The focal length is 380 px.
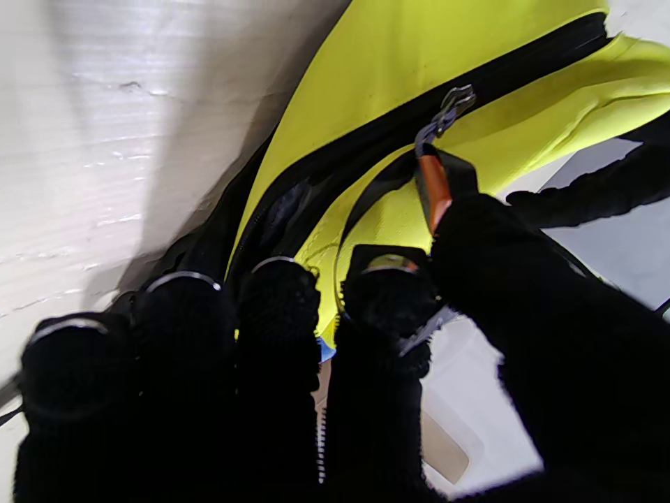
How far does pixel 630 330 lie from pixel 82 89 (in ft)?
0.49

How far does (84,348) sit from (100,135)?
3.76 inches

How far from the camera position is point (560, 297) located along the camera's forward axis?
67 millimetres

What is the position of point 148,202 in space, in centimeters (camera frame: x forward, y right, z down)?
(16.6, -8.5, -2.3)

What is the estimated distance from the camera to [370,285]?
0.09m

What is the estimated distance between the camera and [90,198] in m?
0.14

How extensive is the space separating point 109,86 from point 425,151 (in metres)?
0.15

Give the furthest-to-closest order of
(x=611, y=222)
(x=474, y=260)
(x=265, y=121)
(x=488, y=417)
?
1. (x=611, y=222)
2. (x=488, y=417)
3. (x=265, y=121)
4. (x=474, y=260)

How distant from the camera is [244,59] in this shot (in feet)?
0.49

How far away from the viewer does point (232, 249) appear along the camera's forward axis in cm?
19.6

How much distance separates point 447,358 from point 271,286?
777 mm

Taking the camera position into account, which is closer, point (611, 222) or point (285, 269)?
point (285, 269)

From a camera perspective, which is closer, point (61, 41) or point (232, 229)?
point (61, 41)

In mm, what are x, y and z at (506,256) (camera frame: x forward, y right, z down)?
(75, 31, 1)

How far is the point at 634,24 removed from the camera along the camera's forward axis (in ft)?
1.50

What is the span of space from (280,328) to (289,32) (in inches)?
5.01

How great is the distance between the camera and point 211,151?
17.0 cm

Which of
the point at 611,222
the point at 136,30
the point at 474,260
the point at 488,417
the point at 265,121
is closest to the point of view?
the point at 474,260

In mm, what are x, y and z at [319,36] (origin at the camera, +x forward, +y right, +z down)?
(166, -7, -94)

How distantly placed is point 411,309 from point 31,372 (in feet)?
0.24

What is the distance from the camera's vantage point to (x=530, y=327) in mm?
67

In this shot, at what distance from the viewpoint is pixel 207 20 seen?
126mm

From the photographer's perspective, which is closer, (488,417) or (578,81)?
(578,81)
